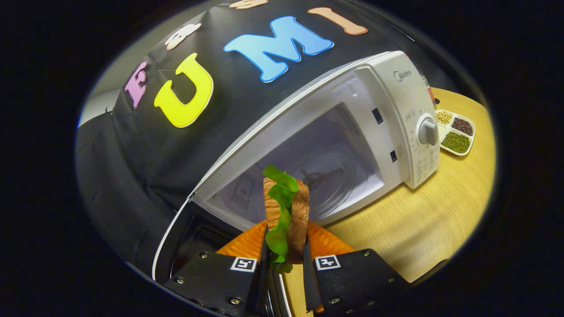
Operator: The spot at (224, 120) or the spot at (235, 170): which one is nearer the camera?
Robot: the spot at (235, 170)
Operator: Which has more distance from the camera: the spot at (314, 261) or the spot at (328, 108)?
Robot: the spot at (328, 108)
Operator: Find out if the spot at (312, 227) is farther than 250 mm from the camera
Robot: no
